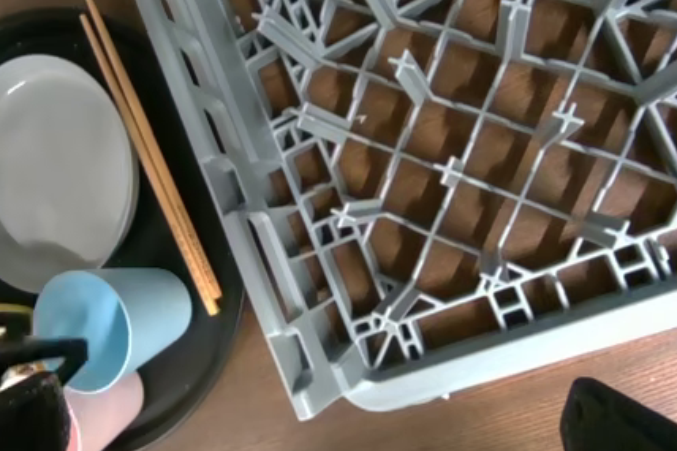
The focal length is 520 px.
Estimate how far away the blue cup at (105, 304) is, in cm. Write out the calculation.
True size ≈ 6.8 cm
Opposite edges: (83, 271), (144, 361)
Size in the image = √((144 - 83)² + (361 - 271)²) = 109 px
Distance from the camera = focal length · true size / size in the image = 520 · 6.8 / 109 = 32.4 cm
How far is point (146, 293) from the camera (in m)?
0.332
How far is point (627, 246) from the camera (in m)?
0.277
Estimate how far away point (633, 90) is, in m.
0.268
